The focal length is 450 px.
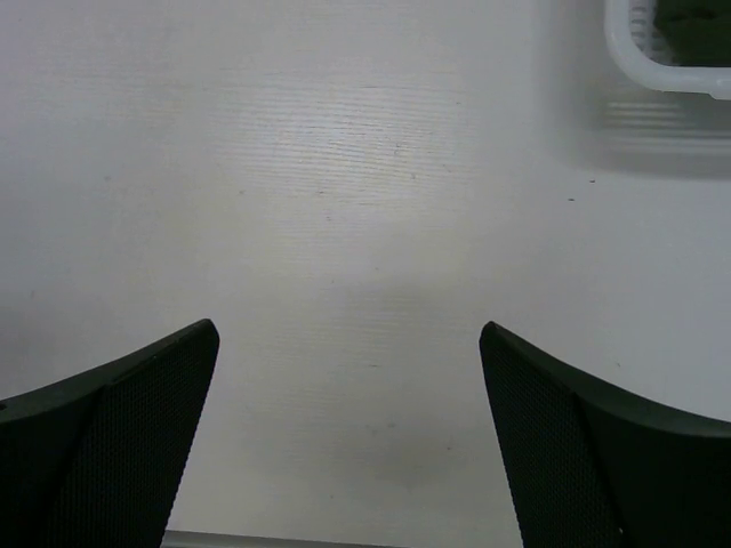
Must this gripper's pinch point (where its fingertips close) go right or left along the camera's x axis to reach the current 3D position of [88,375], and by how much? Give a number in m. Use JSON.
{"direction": "left", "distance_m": 0.055}

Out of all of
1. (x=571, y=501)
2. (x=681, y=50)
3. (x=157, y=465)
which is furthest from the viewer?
(x=681, y=50)

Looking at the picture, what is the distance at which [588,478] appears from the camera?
78 mm

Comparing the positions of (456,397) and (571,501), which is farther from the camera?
(456,397)

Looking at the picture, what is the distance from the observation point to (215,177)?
369 mm

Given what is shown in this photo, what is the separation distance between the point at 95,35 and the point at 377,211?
27.8 cm

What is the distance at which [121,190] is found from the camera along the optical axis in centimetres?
37.4

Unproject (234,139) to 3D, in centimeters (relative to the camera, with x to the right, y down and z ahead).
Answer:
(-10.8, -11.6, 36.7)

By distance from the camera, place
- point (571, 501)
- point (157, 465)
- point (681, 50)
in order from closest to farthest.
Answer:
point (571, 501), point (157, 465), point (681, 50)

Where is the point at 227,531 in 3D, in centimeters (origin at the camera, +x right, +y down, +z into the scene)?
(-12.0, 21.8, 38.6)

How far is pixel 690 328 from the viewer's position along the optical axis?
357 millimetres

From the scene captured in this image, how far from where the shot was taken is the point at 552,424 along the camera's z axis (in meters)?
0.093

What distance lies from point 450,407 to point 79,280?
0.333m

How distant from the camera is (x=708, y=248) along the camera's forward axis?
353 millimetres

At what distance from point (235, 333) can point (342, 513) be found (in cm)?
17.8

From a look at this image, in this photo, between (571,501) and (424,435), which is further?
(424,435)

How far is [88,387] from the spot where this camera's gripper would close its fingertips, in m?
0.078

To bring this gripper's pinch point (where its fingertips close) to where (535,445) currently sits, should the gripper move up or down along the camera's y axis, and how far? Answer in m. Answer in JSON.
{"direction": "down", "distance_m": 0.021}

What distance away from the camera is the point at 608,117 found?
1.152ft

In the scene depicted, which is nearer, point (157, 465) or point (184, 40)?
point (157, 465)

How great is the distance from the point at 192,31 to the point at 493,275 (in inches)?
12.52

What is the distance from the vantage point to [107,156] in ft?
1.223

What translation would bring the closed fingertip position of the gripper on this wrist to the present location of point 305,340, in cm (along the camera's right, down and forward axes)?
(-4.4, 3.3, 22.3)

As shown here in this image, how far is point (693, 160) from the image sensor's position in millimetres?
350

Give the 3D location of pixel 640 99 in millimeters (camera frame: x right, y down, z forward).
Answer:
(217, -143, 349)

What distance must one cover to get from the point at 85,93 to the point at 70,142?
4.3 cm

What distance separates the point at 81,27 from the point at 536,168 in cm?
39.3
